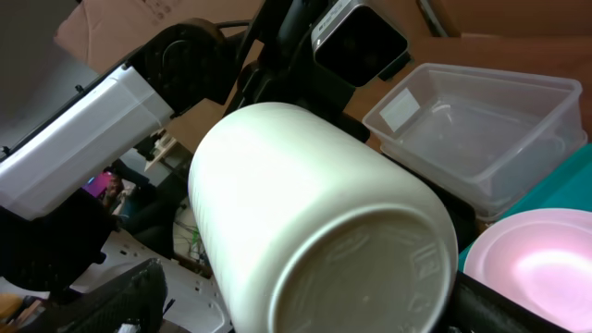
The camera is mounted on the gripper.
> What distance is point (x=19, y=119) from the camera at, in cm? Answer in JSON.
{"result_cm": 273.1}
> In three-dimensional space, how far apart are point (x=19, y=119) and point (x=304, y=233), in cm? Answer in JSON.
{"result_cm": 369.1}
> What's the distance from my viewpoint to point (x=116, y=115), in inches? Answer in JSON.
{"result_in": 9.6}
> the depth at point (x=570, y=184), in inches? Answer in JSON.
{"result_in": 15.5}
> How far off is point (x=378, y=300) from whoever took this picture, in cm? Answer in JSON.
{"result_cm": 7.4}
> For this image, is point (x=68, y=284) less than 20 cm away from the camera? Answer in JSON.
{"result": false}
